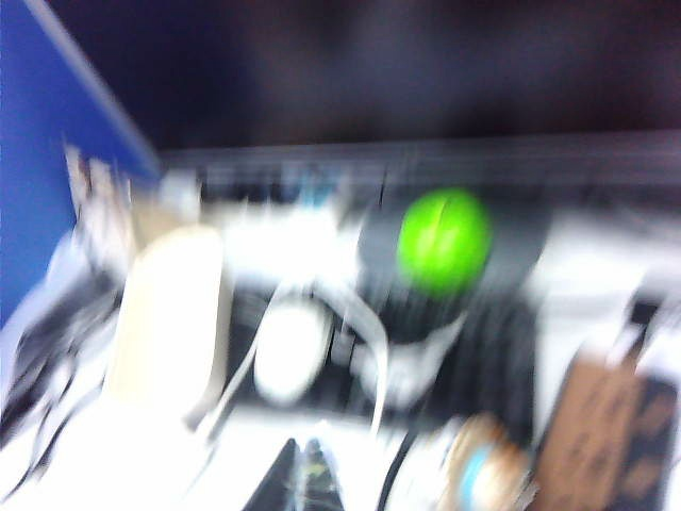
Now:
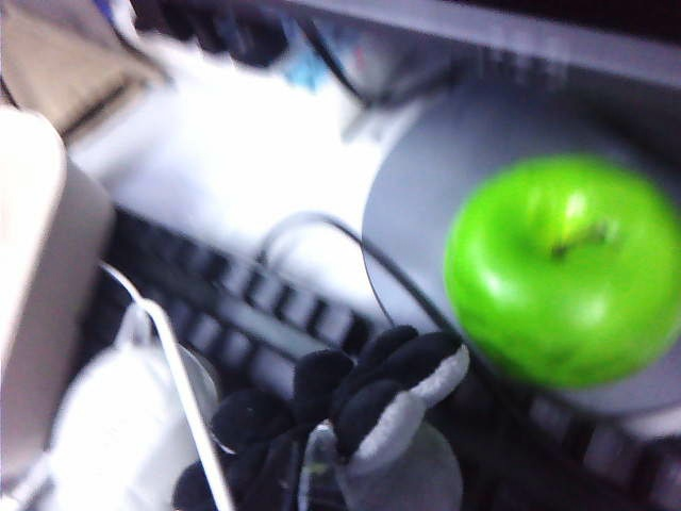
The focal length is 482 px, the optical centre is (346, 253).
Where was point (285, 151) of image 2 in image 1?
[307, 242]
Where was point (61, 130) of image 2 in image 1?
hidden
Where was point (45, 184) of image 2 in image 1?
[216, 250]
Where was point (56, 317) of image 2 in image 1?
[225, 313]
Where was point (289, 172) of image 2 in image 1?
[313, 250]
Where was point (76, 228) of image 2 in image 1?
[226, 273]
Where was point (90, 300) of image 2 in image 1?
[232, 313]
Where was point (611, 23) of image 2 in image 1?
[425, 138]
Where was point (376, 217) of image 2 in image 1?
[366, 252]
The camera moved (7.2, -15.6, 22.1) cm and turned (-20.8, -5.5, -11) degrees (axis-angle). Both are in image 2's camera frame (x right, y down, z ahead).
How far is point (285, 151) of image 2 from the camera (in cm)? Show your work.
Match in image 1: (307, 242)
Lens distortion: small
Without the rotation = (307, 242) rotated by (20.8, 5.5, 11) degrees = (373, 55)
Disparity in y = 55 - 151 = -96 px
Pixels from centre = 55 - 253 = -198 px
Depth = (focal length * move down - pixels from centre * move ahead) / disparity = (482 * (-15.6) - (-198) * 22.1) / (-96) = (-7519.2 - (-4375.8)) / (-96) = -3143.4 / (-96) = 32.7 cm
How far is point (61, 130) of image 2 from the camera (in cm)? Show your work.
Match in image 1: hidden, so can't triangulate
Estimated depth ≈ 37.3 cm
